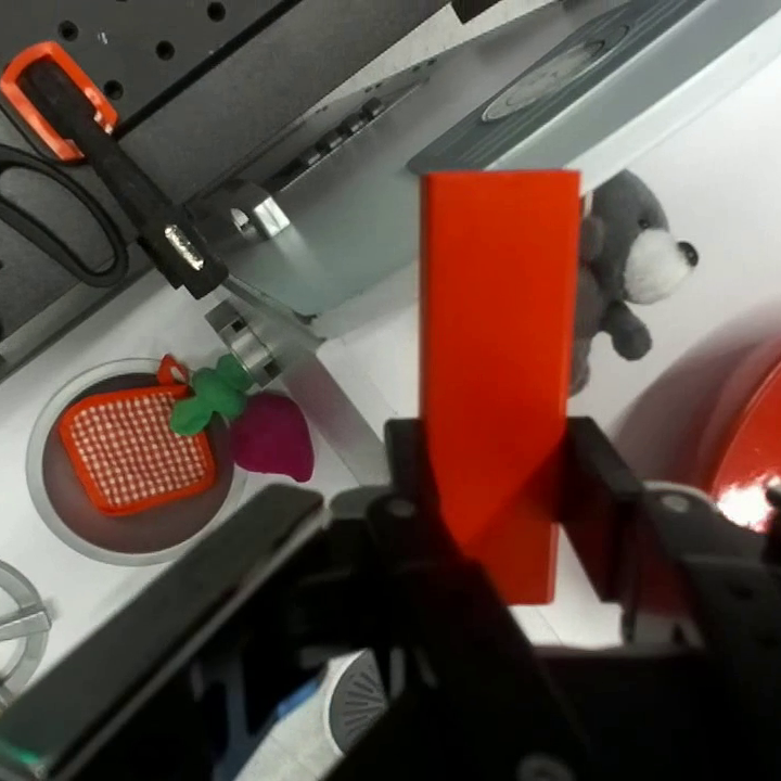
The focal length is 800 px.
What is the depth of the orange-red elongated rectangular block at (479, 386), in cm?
15.9
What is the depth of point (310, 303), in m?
0.236
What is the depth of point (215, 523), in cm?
64.1
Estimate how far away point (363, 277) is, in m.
0.225
